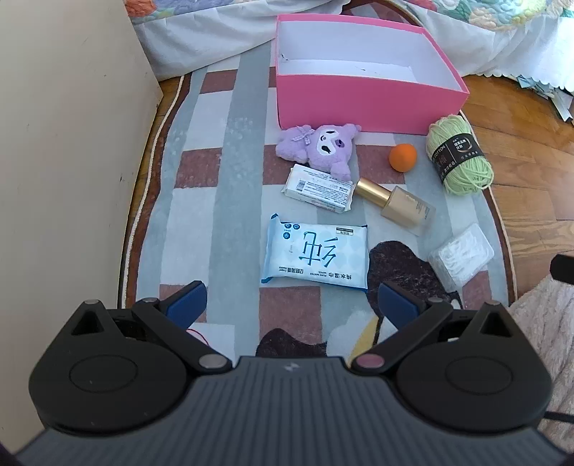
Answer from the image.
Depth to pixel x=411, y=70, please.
Around 45.9 cm.
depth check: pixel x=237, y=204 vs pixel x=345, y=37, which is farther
Pixel x=345, y=37.
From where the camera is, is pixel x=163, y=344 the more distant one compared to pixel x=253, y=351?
No.
